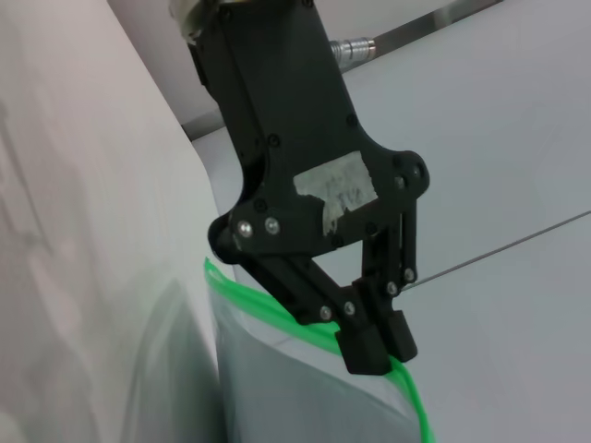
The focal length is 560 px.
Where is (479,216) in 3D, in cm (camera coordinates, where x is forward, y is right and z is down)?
(61.2, 19.4, -0.7)

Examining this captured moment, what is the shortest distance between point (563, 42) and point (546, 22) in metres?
0.05

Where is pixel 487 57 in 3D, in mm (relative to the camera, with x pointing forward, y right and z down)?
(755, 248, -221)

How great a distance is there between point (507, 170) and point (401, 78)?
0.712ft

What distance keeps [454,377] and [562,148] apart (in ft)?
0.97

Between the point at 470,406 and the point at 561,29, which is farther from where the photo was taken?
the point at 561,29

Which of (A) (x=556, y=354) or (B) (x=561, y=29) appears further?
(B) (x=561, y=29)

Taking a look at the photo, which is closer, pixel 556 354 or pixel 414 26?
pixel 556 354

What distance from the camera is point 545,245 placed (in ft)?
1.88

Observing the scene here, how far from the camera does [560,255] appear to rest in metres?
0.56

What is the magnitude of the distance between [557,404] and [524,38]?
0.50 meters

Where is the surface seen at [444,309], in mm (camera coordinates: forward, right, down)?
(561, 143, 87)

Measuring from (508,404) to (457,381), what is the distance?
0.152 feet

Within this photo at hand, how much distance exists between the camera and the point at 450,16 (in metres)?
0.80

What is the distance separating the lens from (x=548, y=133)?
654mm

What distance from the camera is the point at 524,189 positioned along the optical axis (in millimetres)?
616

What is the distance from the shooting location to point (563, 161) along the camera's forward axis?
623mm

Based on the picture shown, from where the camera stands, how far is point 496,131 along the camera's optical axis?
2.219 feet

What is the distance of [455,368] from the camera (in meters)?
0.53

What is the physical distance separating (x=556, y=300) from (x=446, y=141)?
23.9cm

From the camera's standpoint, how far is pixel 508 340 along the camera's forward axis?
52.8 cm
